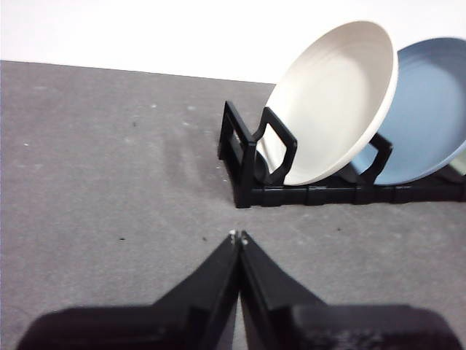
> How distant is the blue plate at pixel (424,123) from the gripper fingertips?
36.4cm
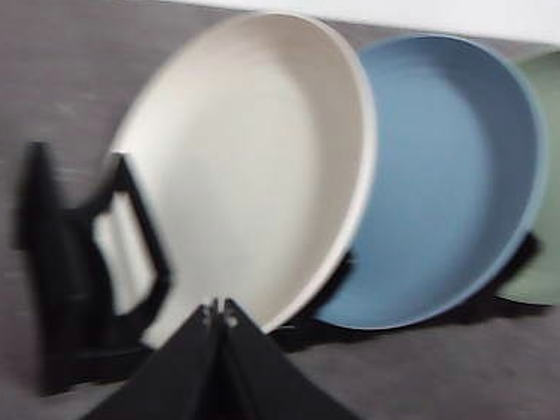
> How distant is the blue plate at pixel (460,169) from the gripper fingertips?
33.4cm
